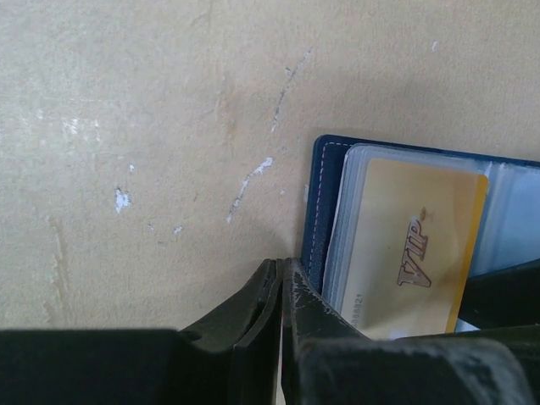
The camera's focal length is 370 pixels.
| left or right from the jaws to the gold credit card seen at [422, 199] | right |
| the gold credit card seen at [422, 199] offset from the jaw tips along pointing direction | 1.9 cm |
